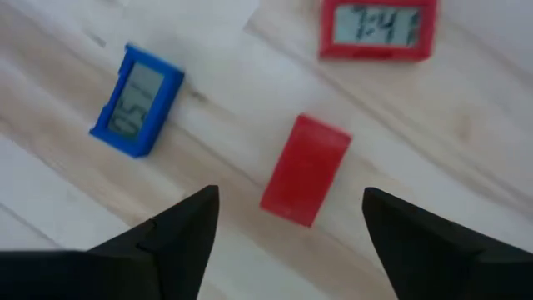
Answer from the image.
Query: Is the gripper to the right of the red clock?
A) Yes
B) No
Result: B)
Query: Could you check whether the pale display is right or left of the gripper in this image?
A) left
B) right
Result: A)
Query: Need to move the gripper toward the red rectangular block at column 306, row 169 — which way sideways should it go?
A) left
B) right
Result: B)
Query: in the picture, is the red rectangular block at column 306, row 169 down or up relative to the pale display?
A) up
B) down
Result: B)
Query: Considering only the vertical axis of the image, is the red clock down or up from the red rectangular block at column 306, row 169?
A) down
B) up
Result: B)
